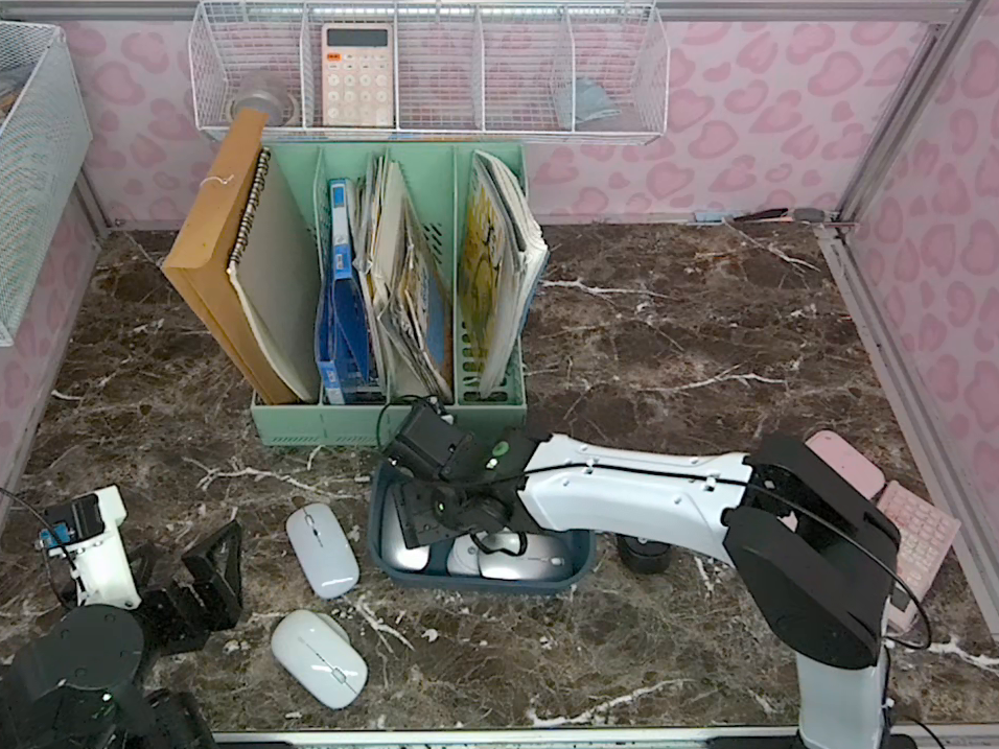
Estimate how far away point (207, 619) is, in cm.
60.7
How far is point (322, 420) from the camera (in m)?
0.94
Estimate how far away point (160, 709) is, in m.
0.67
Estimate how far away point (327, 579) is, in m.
0.88
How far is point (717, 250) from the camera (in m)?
1.20
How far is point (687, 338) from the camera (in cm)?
109.2
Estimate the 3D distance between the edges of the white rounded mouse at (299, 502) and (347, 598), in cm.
12.1
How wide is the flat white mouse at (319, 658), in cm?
7.7
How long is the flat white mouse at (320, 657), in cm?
12.5
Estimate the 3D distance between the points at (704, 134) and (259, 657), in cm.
91.2
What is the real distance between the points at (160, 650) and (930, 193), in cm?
109.1
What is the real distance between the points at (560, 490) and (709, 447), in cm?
45.9
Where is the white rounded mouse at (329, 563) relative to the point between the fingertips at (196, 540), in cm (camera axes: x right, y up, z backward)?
9.2, -8.7, -18.8
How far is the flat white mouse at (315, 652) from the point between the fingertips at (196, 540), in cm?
20.4
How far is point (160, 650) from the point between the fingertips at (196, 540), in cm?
11.5
